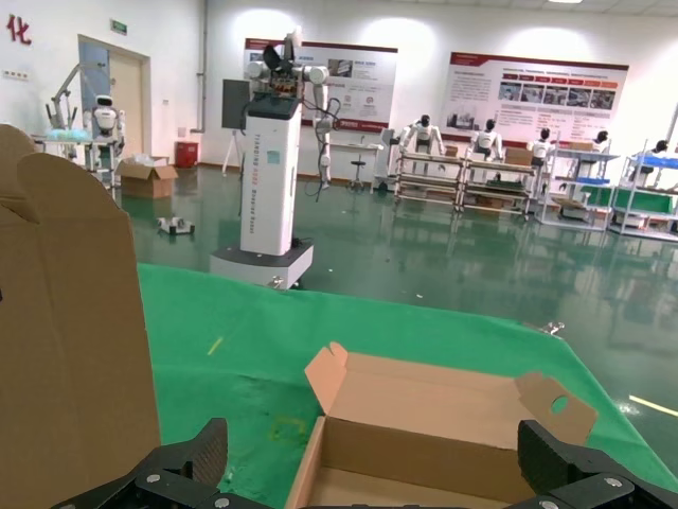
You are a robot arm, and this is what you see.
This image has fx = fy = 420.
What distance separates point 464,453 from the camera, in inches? About 15.3 inches from the camera.
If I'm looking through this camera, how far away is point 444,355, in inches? About 25.6 inches.
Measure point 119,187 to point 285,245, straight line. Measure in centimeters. ~322.3 centimeters
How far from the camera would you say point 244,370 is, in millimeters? Point 244,370 sits about 543 millimeters away.
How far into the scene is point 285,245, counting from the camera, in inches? Around 101.5 inches.
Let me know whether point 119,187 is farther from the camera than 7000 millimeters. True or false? False.
